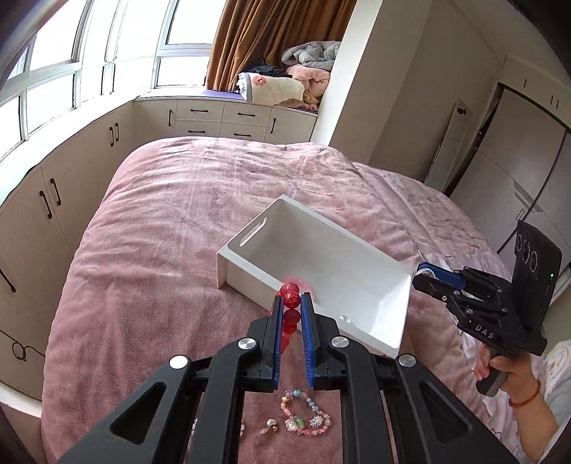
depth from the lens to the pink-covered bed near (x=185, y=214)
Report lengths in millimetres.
433 millimetres
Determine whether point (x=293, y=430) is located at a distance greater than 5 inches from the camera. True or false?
true
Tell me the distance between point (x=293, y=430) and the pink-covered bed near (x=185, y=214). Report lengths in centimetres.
44.8 centimetres
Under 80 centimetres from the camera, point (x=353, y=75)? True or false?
false
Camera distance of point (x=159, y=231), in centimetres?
38.1 centimetres
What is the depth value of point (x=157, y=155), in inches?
21.5 inches
